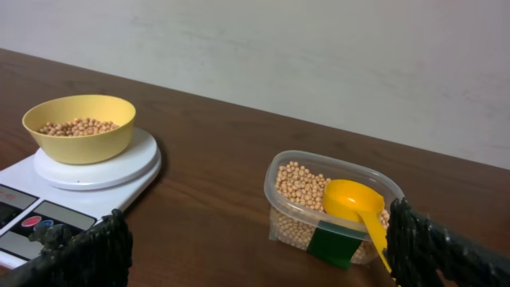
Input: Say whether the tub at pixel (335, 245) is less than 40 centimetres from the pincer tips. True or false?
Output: true
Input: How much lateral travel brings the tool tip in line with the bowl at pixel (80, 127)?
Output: Relative to the jaws, the side-to-side position of the bowl at pixel (80, 127) is 9.4 inches to the left.
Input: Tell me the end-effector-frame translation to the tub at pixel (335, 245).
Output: The fingertips will meet the tub at pixel (335, 245) after a gripper-frame move of 3.4 inches to the right, 5.4 inches down and 5.0 inches forward.
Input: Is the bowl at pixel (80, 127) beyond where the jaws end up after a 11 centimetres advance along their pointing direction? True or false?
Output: true
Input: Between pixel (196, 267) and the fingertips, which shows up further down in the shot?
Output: In the shot, pixel (196, 267) appears further down.
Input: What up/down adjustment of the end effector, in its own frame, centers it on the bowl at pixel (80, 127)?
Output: The up/down offset of the bowl at pixel (80, 127) from the tool axis, in the gripper frame, is 2.2 inches down.
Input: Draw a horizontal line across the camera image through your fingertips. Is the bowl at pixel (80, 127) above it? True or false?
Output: True.
